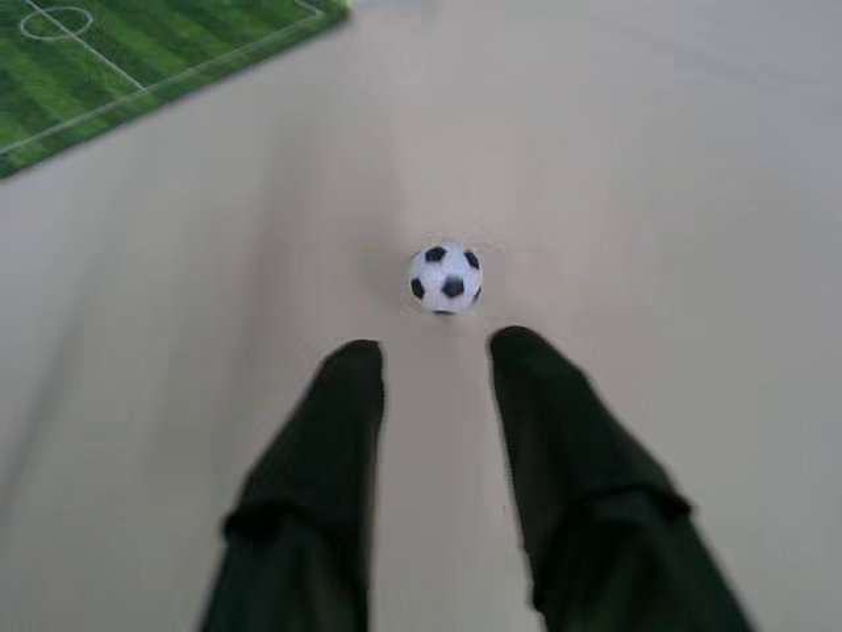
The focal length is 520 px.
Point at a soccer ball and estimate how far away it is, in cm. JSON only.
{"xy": [445, 273], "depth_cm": 17.9}
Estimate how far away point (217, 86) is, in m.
0.270
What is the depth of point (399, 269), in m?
0.195
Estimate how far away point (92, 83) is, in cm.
26.6
